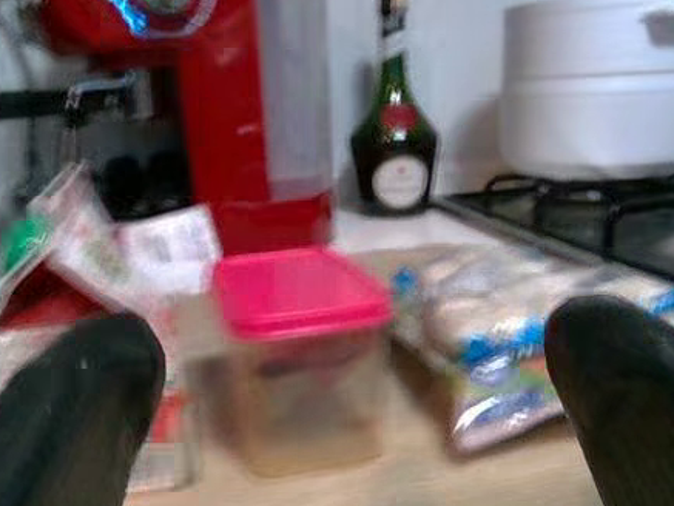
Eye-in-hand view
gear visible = No.
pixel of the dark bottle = x=390, y=108
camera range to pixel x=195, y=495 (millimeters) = 222
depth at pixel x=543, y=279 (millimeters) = 300
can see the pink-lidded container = Yes.
